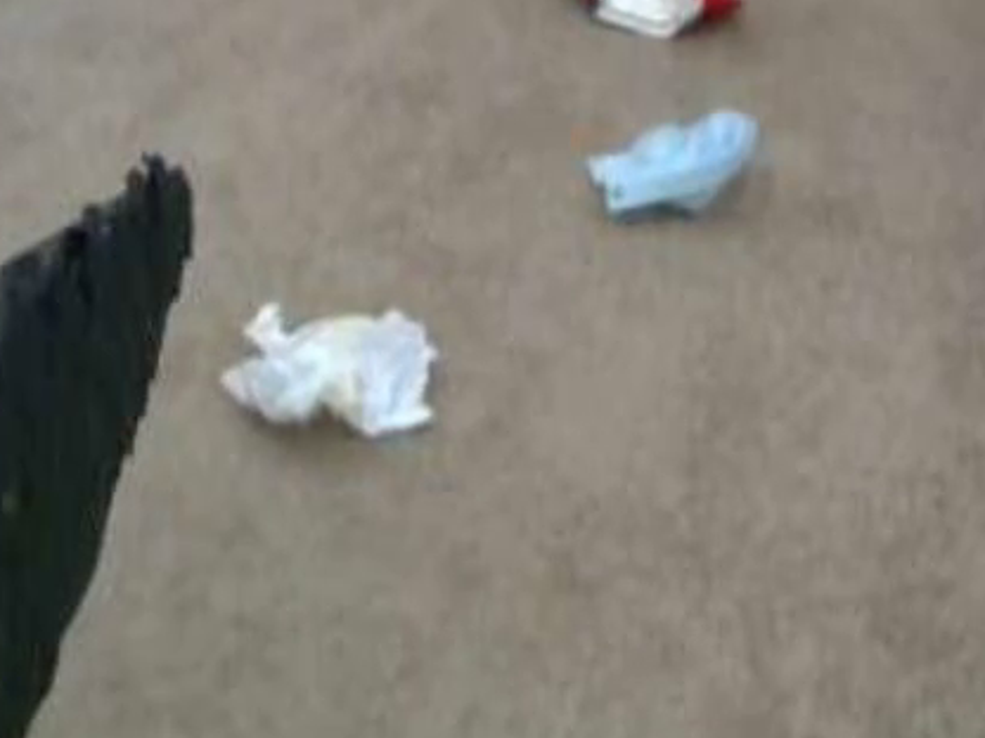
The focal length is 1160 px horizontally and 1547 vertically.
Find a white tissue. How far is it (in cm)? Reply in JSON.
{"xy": [346, 365], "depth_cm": 58.7}
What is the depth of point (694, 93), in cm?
95.0
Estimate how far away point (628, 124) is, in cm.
89.2
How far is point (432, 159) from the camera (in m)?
0.81
